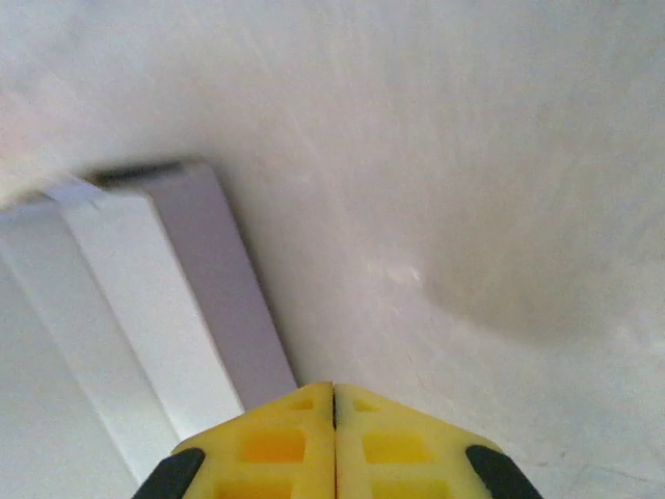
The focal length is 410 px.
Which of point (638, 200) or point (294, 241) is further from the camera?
point (294, 241)

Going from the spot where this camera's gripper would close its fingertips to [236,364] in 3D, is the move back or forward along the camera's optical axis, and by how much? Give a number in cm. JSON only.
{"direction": "forward", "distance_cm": 3.2}

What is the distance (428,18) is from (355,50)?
16 millimetres

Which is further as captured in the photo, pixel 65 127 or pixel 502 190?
pixel 65 127

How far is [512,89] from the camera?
0.072 metres

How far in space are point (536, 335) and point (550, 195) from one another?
0.032 meters

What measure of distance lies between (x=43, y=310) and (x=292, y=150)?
175mm

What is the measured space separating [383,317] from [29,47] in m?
0.166

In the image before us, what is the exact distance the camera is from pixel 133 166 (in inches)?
5.88

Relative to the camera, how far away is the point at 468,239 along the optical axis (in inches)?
3.48

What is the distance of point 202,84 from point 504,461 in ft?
0.366

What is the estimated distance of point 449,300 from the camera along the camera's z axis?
9.8 cm

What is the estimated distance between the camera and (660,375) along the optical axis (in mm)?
78

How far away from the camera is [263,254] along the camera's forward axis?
12.9 centimetres

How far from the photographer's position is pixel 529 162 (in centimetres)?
7.5

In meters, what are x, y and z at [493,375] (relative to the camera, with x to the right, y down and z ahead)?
(0.041, 0.031, 0.100)

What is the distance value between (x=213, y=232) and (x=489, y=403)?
0.088 m

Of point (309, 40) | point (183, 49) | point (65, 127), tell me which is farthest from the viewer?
point (65, 127)

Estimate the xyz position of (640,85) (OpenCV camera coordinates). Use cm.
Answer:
(4.8, -2.5, 6.2)

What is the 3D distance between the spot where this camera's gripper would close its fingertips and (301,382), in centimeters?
5.8

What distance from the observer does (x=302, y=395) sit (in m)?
0.083

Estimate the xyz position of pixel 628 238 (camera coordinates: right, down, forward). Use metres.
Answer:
(0.053, -0.002, 0.071)

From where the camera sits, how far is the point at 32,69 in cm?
16.0

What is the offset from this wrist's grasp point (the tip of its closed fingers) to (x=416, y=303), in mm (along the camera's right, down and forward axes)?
(21, -22, 11)

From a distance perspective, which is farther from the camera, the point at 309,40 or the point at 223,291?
the point at 223,291

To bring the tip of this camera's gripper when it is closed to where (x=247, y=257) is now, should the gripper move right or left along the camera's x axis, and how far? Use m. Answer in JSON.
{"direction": "left", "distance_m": 0.027}

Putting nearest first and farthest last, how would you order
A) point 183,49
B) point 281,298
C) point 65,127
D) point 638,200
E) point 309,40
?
point 638,200 < point 309,40 < point 183,49 < point 281,298 < point 65,127
